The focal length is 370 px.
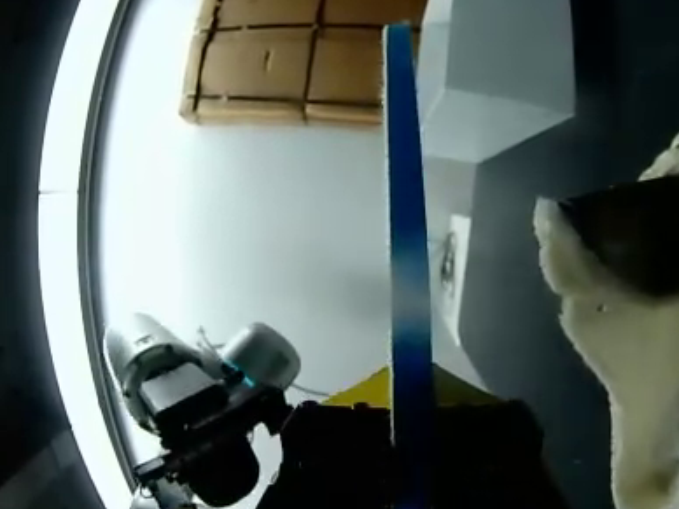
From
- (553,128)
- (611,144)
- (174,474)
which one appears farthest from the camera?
(553,128)

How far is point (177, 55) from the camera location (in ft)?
4.927

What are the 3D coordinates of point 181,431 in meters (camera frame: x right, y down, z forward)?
(-0.120, 0.126, 0.229)

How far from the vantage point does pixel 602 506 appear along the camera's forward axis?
7.21 inches

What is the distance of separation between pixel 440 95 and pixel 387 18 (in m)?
1.236

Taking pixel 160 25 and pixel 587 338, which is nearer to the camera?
pixel 587 338

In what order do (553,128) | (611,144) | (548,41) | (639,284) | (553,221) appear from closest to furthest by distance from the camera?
(639,284) → (553,221) → (611,144) → (548,41) → (553,128)

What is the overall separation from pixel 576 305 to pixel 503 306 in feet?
1.246

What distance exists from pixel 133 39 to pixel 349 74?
1.271 metres

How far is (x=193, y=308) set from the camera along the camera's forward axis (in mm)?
1655

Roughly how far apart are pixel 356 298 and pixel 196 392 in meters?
1.341

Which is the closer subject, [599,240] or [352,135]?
[599,240]

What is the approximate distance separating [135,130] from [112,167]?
0.740ft

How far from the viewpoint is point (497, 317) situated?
0.507 metres

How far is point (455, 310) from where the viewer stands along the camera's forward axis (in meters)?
1.329

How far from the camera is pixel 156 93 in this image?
154.0cm

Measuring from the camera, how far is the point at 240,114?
1421 mm

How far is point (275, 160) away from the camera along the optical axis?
1522 mm

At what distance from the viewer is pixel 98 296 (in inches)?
67.67

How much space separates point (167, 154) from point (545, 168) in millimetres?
1639

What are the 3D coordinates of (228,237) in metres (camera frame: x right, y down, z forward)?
(-0.495, -0.072, 1.591)

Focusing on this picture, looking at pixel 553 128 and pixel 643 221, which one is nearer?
pixel 643 221

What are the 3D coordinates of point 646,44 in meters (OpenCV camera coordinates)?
(0.223, -0.161, 0.173)
